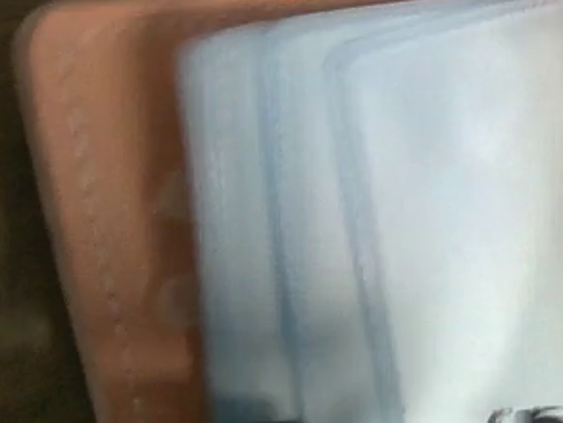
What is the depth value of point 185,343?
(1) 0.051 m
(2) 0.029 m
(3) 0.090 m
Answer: (3)
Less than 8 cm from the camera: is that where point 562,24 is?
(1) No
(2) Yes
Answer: (1)
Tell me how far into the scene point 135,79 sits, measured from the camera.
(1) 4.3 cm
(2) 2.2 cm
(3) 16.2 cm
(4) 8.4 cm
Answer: (4)
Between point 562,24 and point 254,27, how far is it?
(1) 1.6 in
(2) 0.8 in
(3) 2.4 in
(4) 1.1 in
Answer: (3)
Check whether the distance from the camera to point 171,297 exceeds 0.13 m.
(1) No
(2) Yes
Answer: (1)
